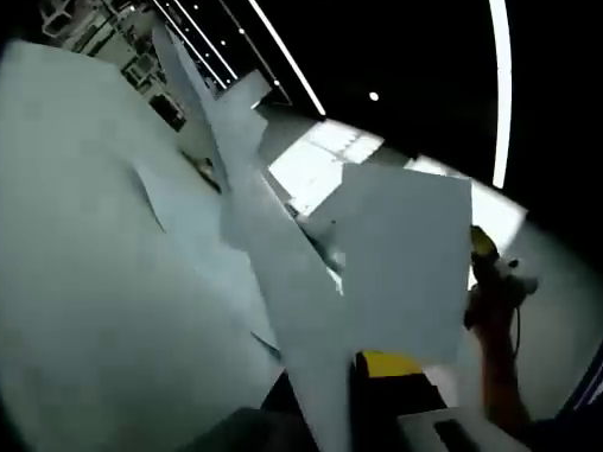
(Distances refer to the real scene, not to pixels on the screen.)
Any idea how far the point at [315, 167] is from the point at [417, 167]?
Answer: 1.71 m.
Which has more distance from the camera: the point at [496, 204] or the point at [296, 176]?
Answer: The point at [296, 176].
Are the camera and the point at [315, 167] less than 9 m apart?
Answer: Yes.
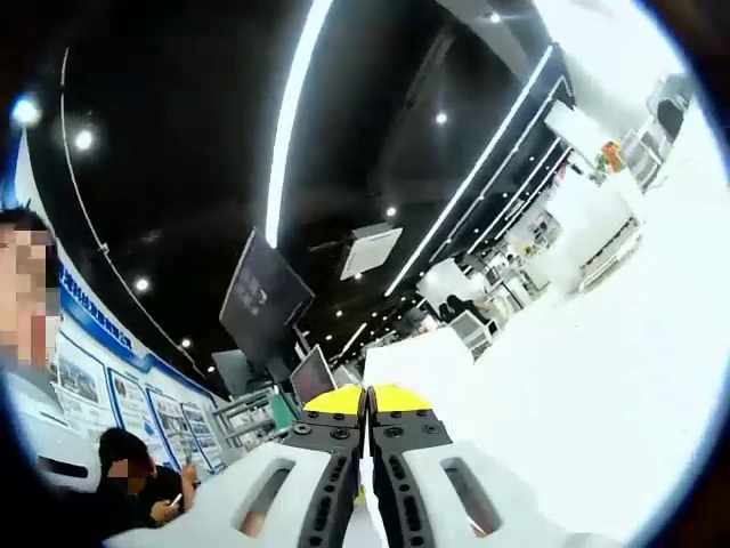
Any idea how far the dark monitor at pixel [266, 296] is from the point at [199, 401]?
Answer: 4.27 m.
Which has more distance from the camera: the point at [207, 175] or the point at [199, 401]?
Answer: The point at [199, 401].
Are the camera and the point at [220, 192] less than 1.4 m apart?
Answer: No.
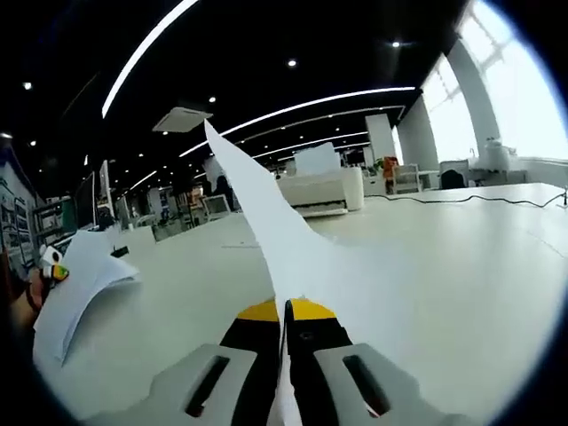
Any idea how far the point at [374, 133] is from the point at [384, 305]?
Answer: 5.85 m.
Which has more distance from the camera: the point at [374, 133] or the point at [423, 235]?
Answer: The point at [374, 133].
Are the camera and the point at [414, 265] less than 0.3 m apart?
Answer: Yes.
